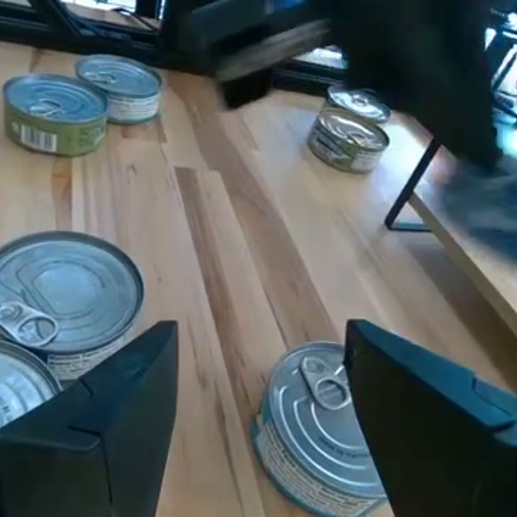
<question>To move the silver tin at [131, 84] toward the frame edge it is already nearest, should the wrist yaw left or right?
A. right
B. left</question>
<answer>A</answer>
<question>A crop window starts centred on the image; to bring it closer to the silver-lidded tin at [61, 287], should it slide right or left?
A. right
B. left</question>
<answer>B</answer>
